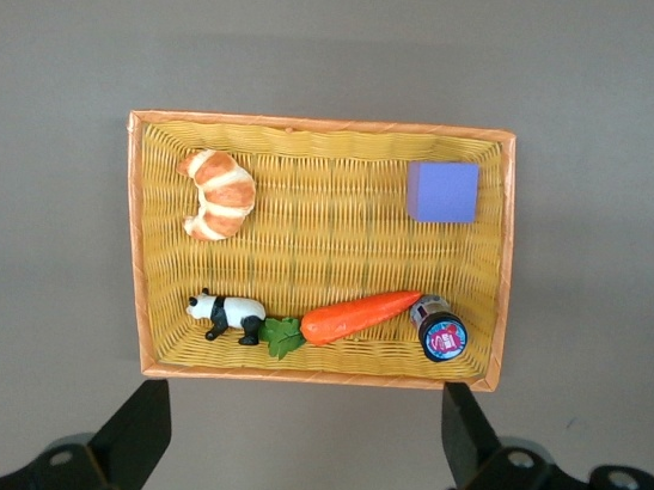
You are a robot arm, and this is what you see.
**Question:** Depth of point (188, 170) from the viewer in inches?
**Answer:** 20 inches.

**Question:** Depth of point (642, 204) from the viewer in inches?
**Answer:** 21 inches.

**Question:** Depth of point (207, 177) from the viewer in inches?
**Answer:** 19 inches.

